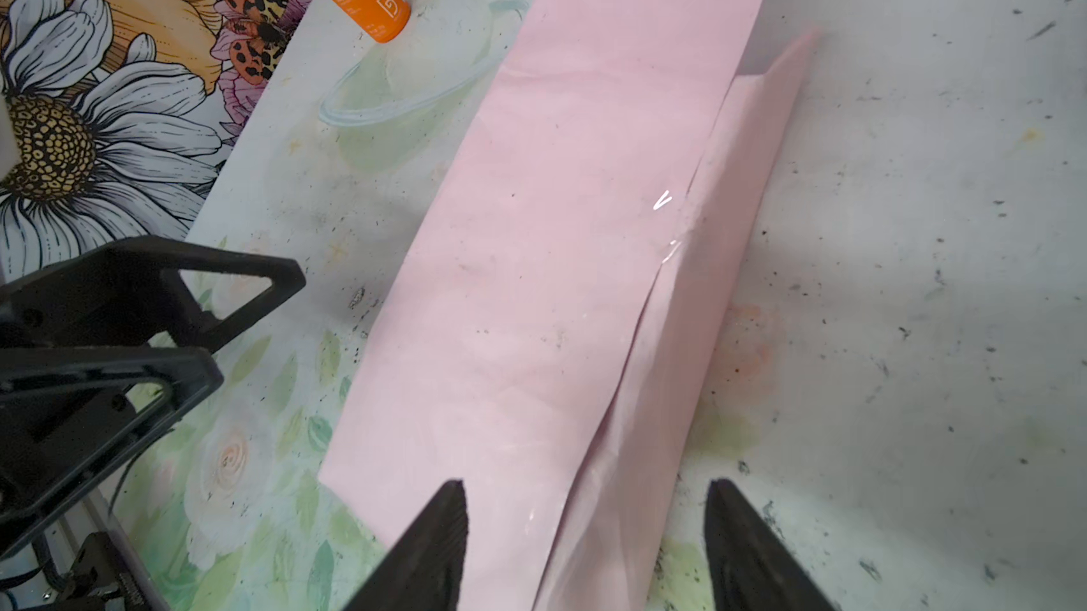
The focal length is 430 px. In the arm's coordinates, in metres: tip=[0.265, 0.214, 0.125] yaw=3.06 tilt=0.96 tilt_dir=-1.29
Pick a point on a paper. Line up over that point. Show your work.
Paper: at (488, 373)
Spot straight below the gripper: (701, 479)
Offset right in the image ≈ -0.057 m
Offset up in the image ≈ 0.036 m
Image right, in the arm's axes = (cos(yaw), sin(yaw)) = (cos(3.06), sin(3.06)) = (-0.997, 0.082)
Image up, in the arm's axes = (-sin(yaw), cos(yaw)) = (-0.082, -0.997)
Move = offset right × image right + offset up × image up = -0.057 × (-0.997, 0.082) + 0.036 × (-0.082, -0.997) = (0.054, -0.041) m
Target = tip + move = (0.265, 0.214) + (0.054, -0.041) = (0.319, 0.173) m
Distance to move = √(0.054² + (-0.041)²) = 0.068 m
Already lined up (within 0.02 m)? 0.068 ≥ 0.02, so no
